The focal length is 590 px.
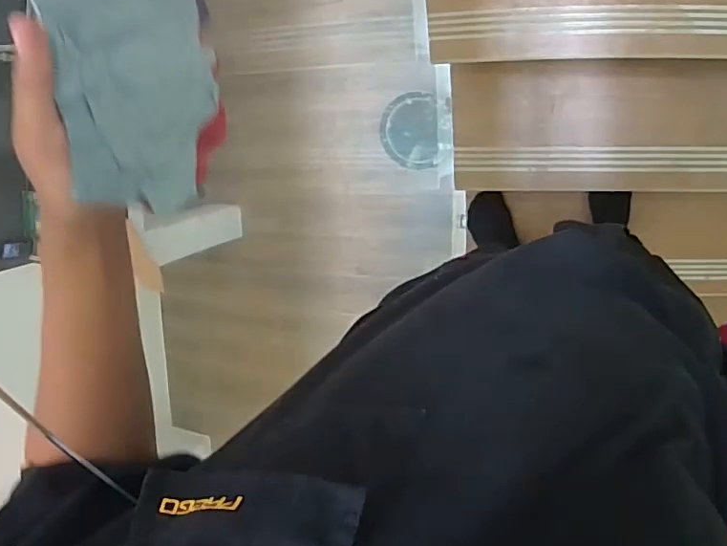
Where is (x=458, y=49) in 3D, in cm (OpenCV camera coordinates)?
(16.8, -36.4, 92.9)

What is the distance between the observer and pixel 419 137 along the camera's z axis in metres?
2.194

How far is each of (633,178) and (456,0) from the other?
48.9cm

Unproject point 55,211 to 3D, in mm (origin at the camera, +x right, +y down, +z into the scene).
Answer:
(-154, -28, 266)

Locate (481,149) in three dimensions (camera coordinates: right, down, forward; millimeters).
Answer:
(242, -242, 1162)

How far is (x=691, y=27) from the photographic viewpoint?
773 millimetres

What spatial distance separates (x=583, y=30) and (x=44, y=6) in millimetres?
831

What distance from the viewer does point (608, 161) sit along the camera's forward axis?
105.1cm

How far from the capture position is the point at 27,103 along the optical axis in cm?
23.3

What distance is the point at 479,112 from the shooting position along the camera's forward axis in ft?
3.678

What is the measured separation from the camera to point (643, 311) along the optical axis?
405 mm

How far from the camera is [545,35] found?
862 millimetres

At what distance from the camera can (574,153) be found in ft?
3.519

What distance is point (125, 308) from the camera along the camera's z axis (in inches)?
13.43
